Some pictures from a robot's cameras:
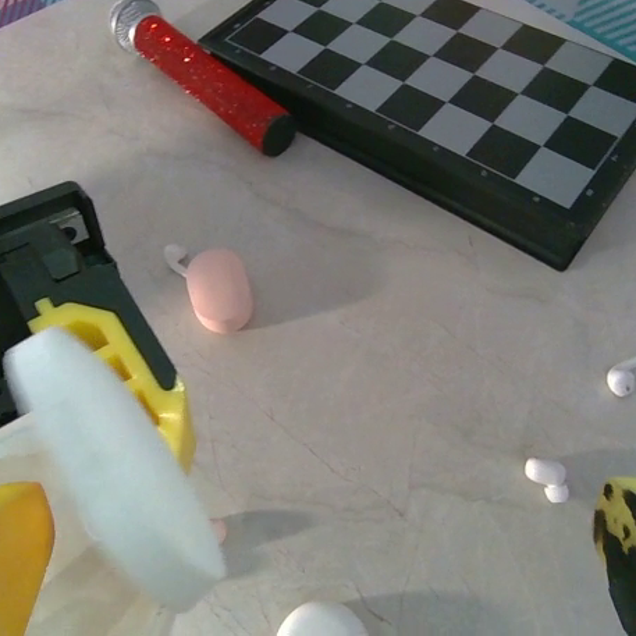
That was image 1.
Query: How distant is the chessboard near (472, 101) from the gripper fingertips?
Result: It's 39.6 centimeters.
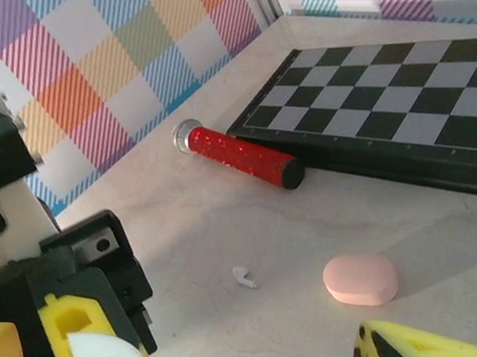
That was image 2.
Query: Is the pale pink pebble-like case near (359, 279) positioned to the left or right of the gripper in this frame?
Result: Right, judging by the image.
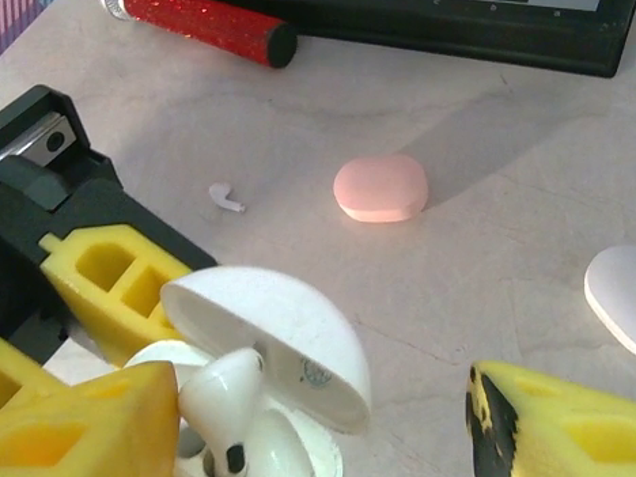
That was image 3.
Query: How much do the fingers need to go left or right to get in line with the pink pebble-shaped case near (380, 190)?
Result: 3.8 centimeters to the right, more or less.
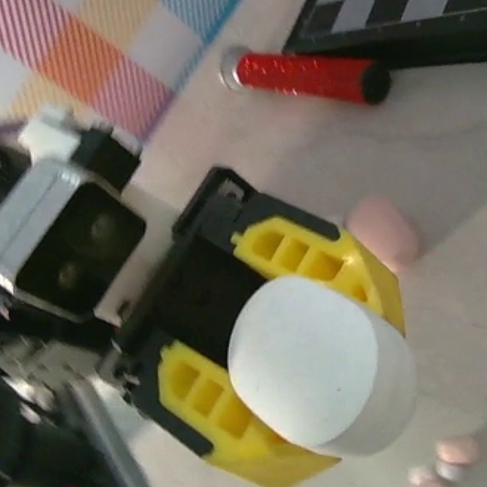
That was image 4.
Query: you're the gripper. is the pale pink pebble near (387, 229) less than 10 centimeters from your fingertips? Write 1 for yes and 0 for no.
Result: 0
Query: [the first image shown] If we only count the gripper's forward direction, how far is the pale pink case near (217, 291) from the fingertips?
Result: The pale pink case near (217, 291) is 26.1 centimeters ahead.
